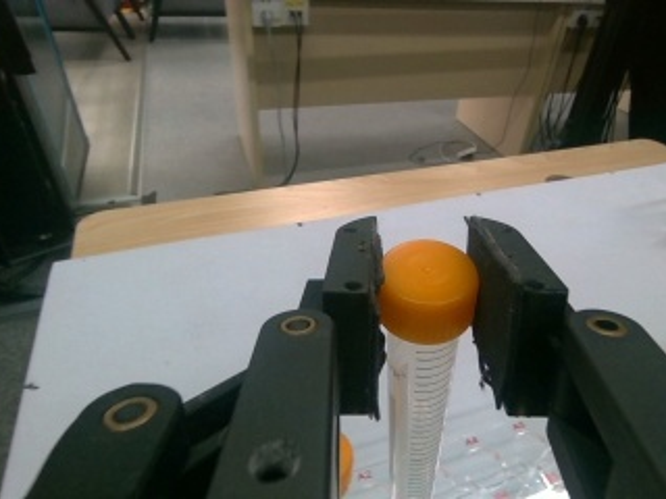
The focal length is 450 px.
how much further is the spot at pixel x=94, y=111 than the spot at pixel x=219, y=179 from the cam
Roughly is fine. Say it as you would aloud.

fifty centimetres

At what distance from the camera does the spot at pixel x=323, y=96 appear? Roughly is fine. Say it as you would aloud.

one hundred fifty-four centimetres

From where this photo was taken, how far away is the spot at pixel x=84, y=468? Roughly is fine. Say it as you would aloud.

five centimetres

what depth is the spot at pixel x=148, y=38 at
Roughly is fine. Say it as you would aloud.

three hundred forty centimetres

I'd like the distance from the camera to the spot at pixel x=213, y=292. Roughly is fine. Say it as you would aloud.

thirty-six centimetres

